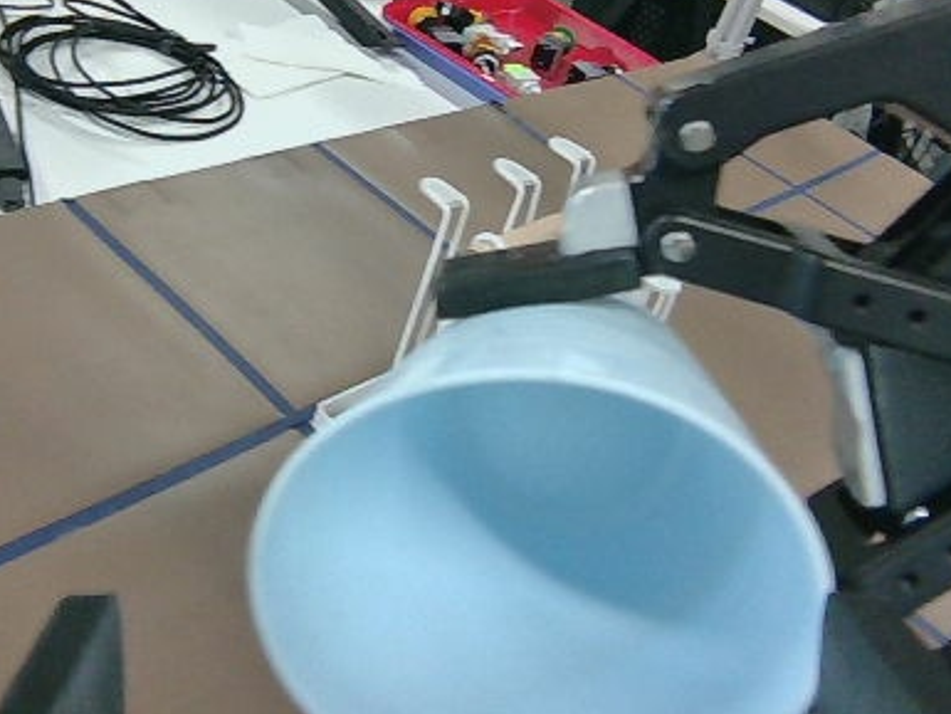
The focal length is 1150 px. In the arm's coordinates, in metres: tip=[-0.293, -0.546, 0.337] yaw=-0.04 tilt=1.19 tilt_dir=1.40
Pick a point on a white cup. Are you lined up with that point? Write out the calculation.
White cup: at (539, 571)
Going straight down, the gripper lands: below the picture
Offset right in the picture ≈ 0.032 m
Offset up in the picture ≈ 0.056 m
Picture right, in the arm's axes = (cos(yaw), sin(yaw)) = (cos(-0.04), sin(-0.04)) = (0.999, -0.040)
Picture up, in the arm's axes = (-sin(yaw), cos(yaw)) = (0.040, 0.999)
Move = offset right × picture right + offset up × picture up = 0.032 × (0.999, -0.040) + 0.056 × (0.040, 0.999) = (0.034, 0.055) m
New position = tip + move = (-0.293, -0.546) + (0.034, 0.055) = (-0.259, -0.491) m
Length of the move = √(0.034² + 0.055²) = 0.065 m
Lined up (within 0.02 m)? 0.065 ≥ 0.02, so no
